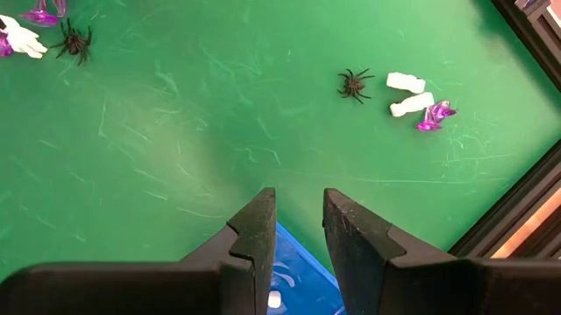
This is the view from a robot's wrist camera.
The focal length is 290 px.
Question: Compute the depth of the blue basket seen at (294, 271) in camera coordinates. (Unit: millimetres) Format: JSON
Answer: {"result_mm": 258}

